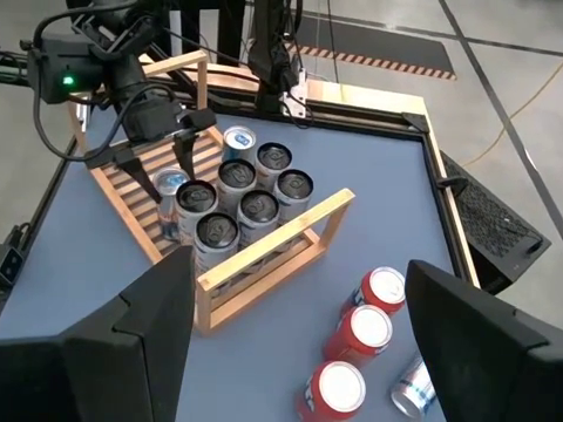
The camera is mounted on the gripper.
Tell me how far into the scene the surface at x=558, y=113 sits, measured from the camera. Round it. 2.62m
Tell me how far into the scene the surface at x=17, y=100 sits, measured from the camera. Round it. 1.91m
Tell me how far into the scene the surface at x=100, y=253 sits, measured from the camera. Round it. 0.60m
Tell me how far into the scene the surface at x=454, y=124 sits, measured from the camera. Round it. 2.32m
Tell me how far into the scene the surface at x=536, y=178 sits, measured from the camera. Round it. 2.17m
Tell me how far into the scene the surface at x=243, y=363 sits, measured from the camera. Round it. 0.54m
